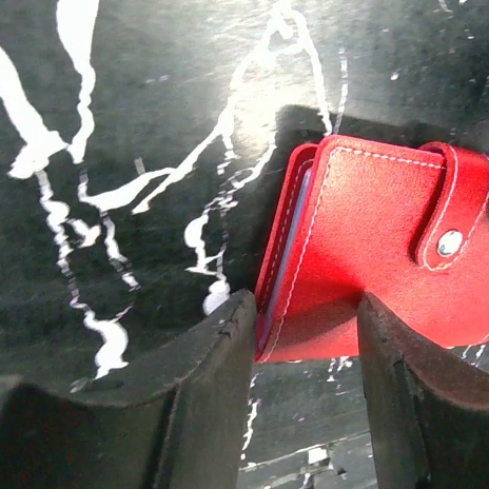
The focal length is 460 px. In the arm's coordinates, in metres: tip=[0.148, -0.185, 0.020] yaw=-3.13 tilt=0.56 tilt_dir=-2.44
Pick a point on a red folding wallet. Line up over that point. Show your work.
Red folding wallet: pixel (386, 231)
Going straight down, the gripper lands at: (303, 294)
Error right in the image ≈ 0.022 m
Error up in the image ≈ 0.024 m
Image right, in the arm's axes = (cos(yaw), sin(yaw)) = (cos(-3.13), sin(-3.13)) = (-1.000, -0.012)
Image up, in the arm's axes = (-sin(yaw), cos(yaw)) = (0.012, -1.000)
Move = error right × image right + error up × image up = 0.022 × (-1.000, -0.012) + 0.024 × (0.012, -1.000) = (-0.022, -0.024) m
Goal = tip + move = (0.148, -0.185) + (-0.022, -0.024) = (0.126, -0.209) m
Distance to move = √((-0.022)² + (-0.024)²) = 0.033 m
Lined up before moving (within 0.02 m)? 0.033 ≥ 0.02, so no
